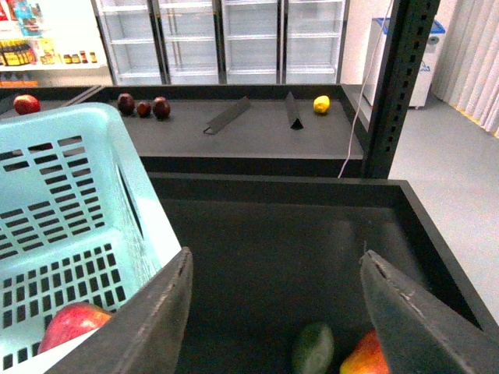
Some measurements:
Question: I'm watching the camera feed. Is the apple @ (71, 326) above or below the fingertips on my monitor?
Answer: Below

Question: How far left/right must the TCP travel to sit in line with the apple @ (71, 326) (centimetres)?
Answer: 17.4 centimetres left

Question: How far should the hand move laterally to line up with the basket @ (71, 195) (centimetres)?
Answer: 23.9 centimetres left

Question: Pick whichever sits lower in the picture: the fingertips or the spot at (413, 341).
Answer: The spot at (413, 341)

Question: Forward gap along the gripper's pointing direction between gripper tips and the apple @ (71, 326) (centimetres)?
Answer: 10.8 centimetres

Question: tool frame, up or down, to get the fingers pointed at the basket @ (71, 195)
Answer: Down

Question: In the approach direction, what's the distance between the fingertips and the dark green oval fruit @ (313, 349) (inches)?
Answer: 7.4 inches

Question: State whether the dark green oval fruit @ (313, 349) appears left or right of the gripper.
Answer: Right

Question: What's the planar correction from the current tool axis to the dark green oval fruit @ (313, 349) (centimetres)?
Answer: 8.3 centimetres right, then 34.2 centimetres down

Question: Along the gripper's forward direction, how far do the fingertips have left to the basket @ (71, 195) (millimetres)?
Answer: 265 millimetres

